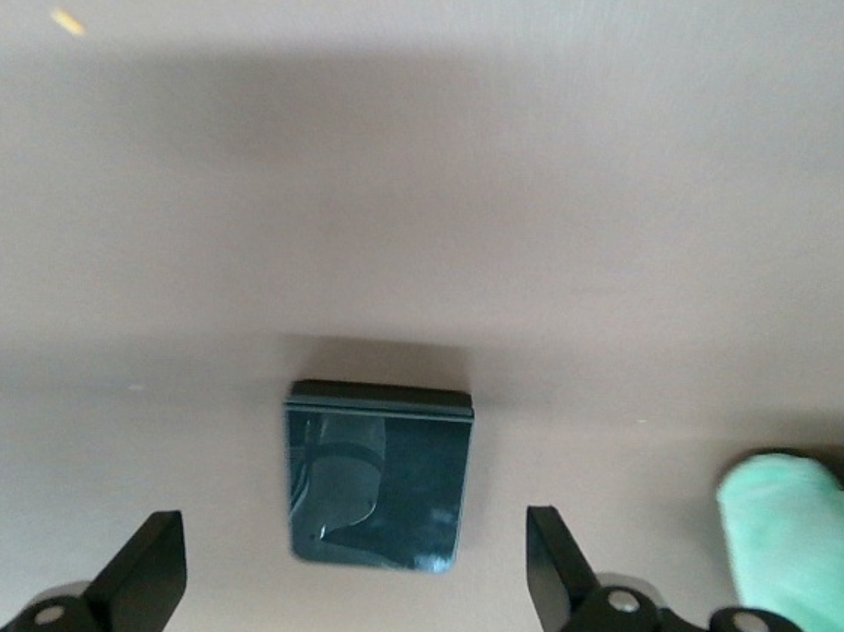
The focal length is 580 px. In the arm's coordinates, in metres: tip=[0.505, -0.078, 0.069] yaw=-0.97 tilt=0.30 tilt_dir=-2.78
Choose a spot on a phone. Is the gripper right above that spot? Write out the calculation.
Phone: at (353, 518)
Where the gripper would land: (376, 391)
Gap right in the picture ≈ -0.011 m
Gap up in the picture ≈ -0.062 m
Picture right, in the arm's axes = (cos(yaw), sin(yaw)) = (cos(-0.97), sin(-0.97)) = (0.565, -0.825)
Picture up, in the arm's axes = (-sin(yaw), cos(yaw)) = (0.825, 0.565)
Move = gap right × picture right + gap up × picture up = -0.011 × (0.565, -0.825) + (-0.062) × (0.825, 0.565) = (-0.057, -0.026) m
Target = tip + move = (0.505, -0.078) + (-0.057, -0.026) = (0.448, -0.104) m
Distance to move = √((-0.057)² + (-0.026)²) = 0.063 m
Lined up (within 0.02 m)? 0.063 ≥ 0.02, so no
